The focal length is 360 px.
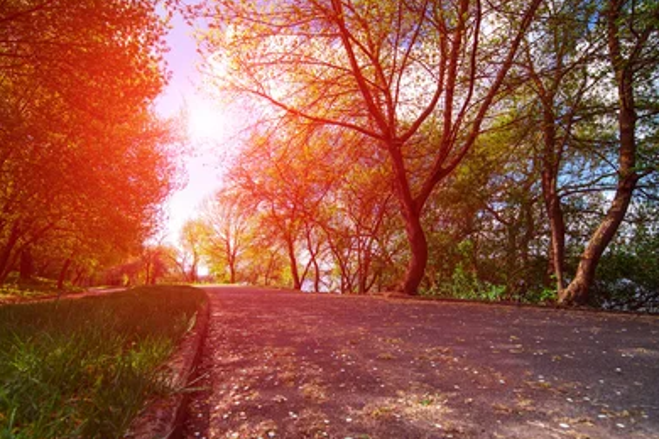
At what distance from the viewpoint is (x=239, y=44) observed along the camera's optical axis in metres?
8.28

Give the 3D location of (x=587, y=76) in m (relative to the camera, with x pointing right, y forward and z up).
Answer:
(6.06, 8.85, 3.39)

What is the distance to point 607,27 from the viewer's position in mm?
7906

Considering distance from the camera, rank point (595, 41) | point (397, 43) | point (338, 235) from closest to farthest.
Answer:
1. point (595, 41)
2. point (397, 43)
3. point (338, 235)

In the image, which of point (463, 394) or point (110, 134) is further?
point (110, 134)

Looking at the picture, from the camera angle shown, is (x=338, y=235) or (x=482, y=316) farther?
(x=338, y=235)

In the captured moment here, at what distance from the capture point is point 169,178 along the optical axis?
18448 millimetres

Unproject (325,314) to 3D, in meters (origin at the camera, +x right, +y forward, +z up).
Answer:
(-0.12, 6.90, -1.84)

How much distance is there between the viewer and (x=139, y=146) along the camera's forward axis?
14597 millimetres

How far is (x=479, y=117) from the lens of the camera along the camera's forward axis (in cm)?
966

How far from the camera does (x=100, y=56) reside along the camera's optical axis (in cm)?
641

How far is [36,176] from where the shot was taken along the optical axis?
869cm

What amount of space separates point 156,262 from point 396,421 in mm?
61285

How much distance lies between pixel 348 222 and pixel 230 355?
17.2 m

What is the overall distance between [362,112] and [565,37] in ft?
16.9

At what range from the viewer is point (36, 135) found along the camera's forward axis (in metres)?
7.89

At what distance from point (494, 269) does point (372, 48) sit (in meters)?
8.98

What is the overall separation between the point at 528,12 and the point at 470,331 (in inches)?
291

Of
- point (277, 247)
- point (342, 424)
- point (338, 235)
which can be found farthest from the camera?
point (277, 247)

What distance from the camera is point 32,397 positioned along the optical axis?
1.66m

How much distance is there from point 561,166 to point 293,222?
12.6 m

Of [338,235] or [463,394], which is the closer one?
[463,394]

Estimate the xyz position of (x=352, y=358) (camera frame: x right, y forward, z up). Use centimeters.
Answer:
(20, 344, -133)
